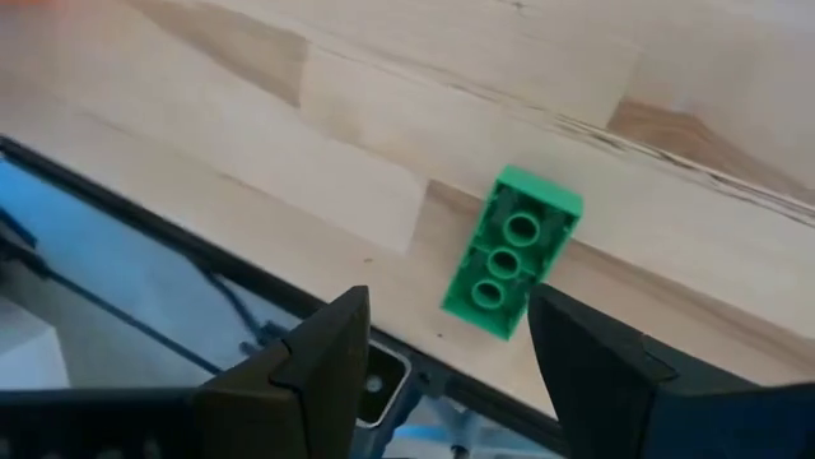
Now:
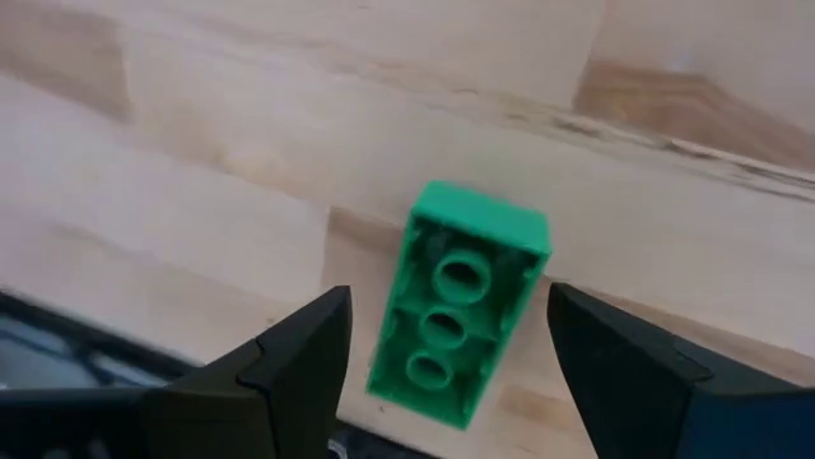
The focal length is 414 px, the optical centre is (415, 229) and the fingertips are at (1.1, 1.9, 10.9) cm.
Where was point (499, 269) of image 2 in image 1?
[545, 226]
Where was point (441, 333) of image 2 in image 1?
[501, 267]
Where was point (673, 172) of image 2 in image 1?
[667, 175]
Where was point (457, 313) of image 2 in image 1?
[514, 253]
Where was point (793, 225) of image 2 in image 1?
[745, 219]
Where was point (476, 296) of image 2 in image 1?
[529, 242]
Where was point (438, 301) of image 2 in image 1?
[502, 244]
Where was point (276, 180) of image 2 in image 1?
[394, 155]
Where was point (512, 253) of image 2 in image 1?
[557, 214]
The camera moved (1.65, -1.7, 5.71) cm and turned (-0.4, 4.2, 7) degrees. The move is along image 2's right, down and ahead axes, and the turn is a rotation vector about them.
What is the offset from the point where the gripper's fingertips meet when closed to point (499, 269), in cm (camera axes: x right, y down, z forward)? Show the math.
Match in image 1: (545, 226)
Lens distortion: small
Without the rotation = (545, 226) rotated by (0.4, -4.2, -7) degrees = (511, 210)
Shift in y = 210 − 269 = -59 px
Pixels from centre = 210 − 229 = -19 px
Depth = (focal length × move down − pixels from centre × move ahead) ÷ shift = (414 × (-1.7) − (-19) × 5.71) ÷ (-59) = (-703.8 − (-108.49)) ÷ (-59) = -595.31 ÷ (-59) = 10.1 cm
Right of the camera = (x − centre x) × depth ÷ focal length = (499 − 415) × 10.1 ÷ 414 = 2.0 cm
Down from the camera = (y − centre y) × depth ÷ focal length = (269 − 229) × 10.1 ÷ 414 = 1.0 cm
From the fingertips = (right, down, depth) − fingertips = (2.0, 1.0, 10.1) − (1.1, 1.9, 10.9) = (0.9, -0.9, -0.8) cm
If I closed now, would that point be between the fingertips? maybe
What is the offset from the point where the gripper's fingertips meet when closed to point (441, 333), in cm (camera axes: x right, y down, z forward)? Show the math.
Match in image 1: (501, 267)
Lens distortion: small
Without the rotation = (501, 267) rotated by (0.4, -4.2, -7) degrees = (474, 255)
Shift in y = 255 − 333 = -78 px
Pixels from centre = 255 − 229 = 26 px
Depth = (focal length × move down − pixels from centre × move ahead) ÷ shift = (414 × (-1.7) − 26 × 5.71) ÷ (-78) = (-703.8 − 148.46) ÷ (-78) = -852.26 ÷ (-78) = 10.9 cm
Right of the camera = (x − centre x) × depth ÷ focal length = (441 − 415) × 10.9 ÷ 414 = 0.7 cm
Down from the camera = (y − centre y) × depth ÷ focal length = (333 − 229) × 10.9 ÷ 414 = 2.7 cm
From the fingertips = (right, down, depth) − fingertips = (0.7, 2.7, 10.9) − (1.1, 1.9, 10.9) = (-0.4, 0.8, 0.0) cm
If I closed now, would that point be between the fingertips? yes
